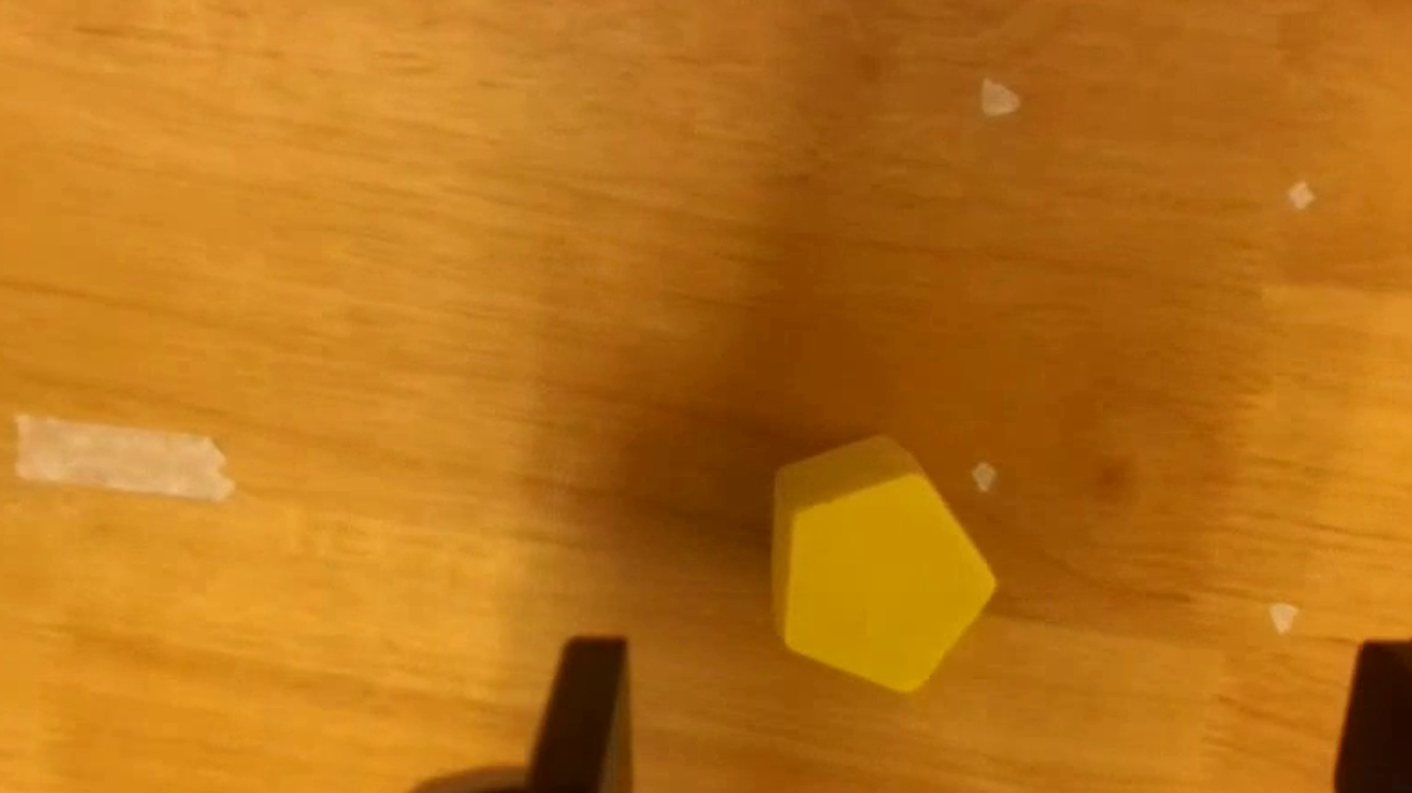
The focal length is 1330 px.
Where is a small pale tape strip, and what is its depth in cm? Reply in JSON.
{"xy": [76, 454], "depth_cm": 26.2}
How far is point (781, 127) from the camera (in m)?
0.25
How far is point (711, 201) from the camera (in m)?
0.26
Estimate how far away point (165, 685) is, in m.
0.27
